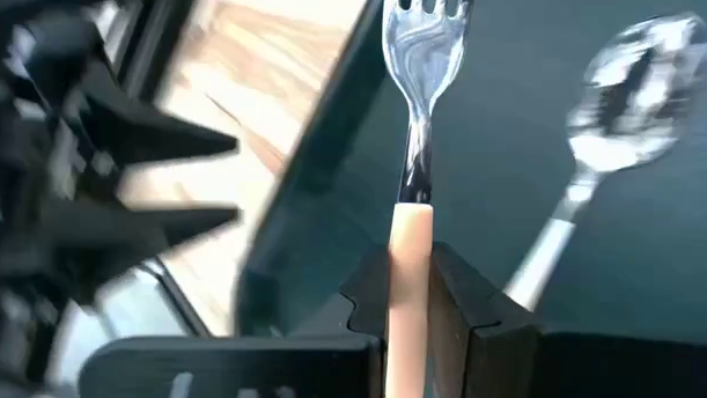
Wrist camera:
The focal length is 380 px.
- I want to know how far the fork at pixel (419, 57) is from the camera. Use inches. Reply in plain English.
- 4.0 inches from the camera.
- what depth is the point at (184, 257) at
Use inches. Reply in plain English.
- I'd estimate 11.6 inches.
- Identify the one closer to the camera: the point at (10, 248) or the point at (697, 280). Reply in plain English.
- The point at (697, 280), I think.
